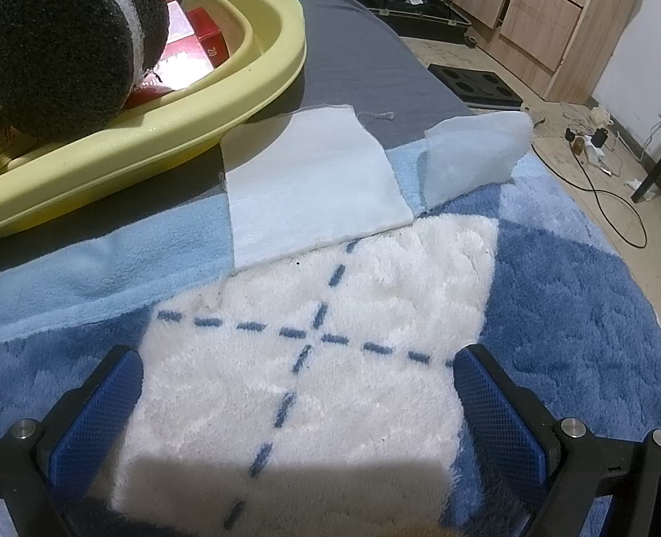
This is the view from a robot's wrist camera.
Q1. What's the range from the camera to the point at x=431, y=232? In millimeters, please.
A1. 145 millimetres

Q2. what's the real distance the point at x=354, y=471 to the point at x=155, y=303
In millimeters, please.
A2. 80 millimetres

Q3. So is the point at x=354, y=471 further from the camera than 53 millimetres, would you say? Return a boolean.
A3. true

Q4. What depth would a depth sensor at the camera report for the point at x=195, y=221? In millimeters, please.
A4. 137 millimetres

